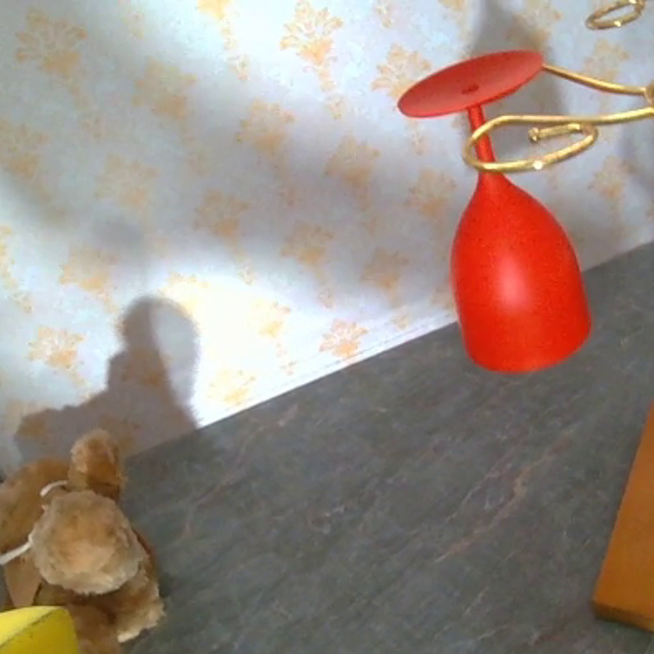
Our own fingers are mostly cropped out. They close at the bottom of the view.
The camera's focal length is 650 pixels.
Input: What's the straight-line gap from fingertip to the brown teddy bear at (53,525)?
A: 11.5 cm
B: 21.5 cm
C: 40.0 cm
Output: C
